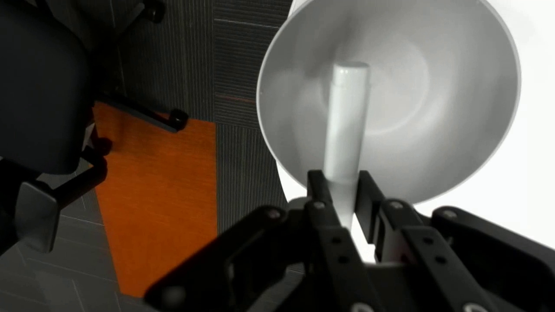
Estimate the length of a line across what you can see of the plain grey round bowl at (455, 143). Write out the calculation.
Actual size ≈ 16.7 cm
Edges: (257, 101), (517, 101)
Size in pixels = 517 - 257 = 260 px
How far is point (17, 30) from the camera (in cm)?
65.2
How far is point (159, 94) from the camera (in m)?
1.125
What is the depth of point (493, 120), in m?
0.218
